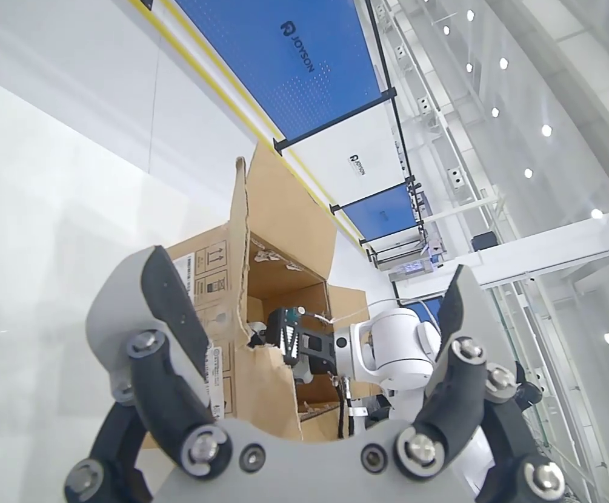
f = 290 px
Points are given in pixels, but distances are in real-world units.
[request] dist pixel (x=122, y=81) to pixel (x=221, y=3)? A rough figure will do.
[reply] around 0.8 m
[request] Verify: pixel (x=122, y=81) has smaller depth from the camera than pixel (x=594, y=411).
[reply] yep
[request] Could you estimate how far pixel (x=594, y=153) is from the camera? A rough figure will do.
[reply] around 5.6 m
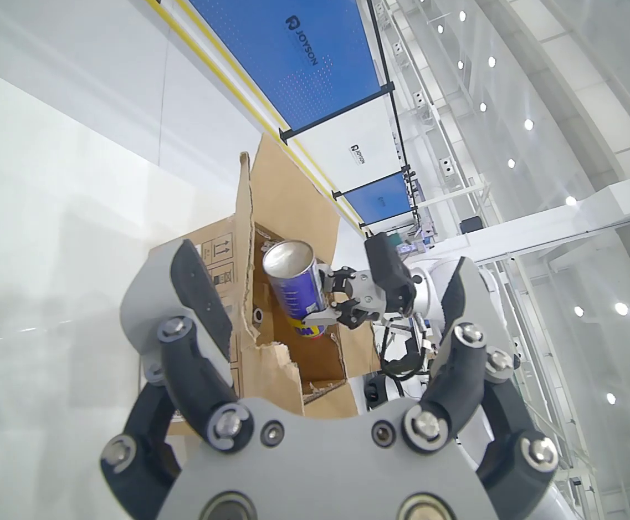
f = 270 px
[request] dist pixel (x=345, y=168) to pixel (x=342, y=136)? A rough figure will do.
[reply] around 0.5 m
[request] Verify: pixel (x=46, y=91) has smaller depth from the camera than pixel (x=602, y=348).
[reply] yep
[request] Could you estimate how far pixel (x=572, y=474) is from the camera? A rough figure will do.
[reply] around 5.6 m
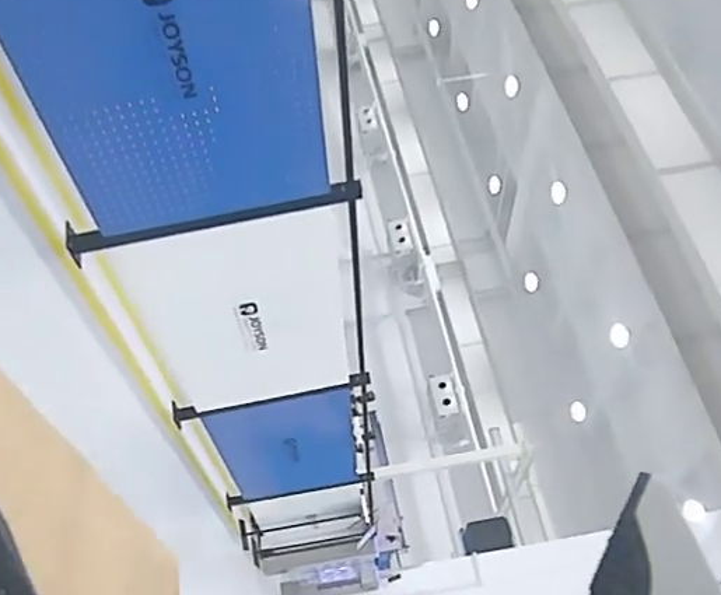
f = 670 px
[request] dist pixel (x=350, y=212) to pixel (x=550, y=212)? A rough figure will do.
[reply] around 7.5 m
[request] Verify: pixel (x=112, y=279) has smaller depth from the camera than pixel (x=41, y=532).
[reply] nope
[request] Could you estimate how far pixel (x=350, y=212) is from the camera? A rough figure will do.
[reply] around 2.7 m
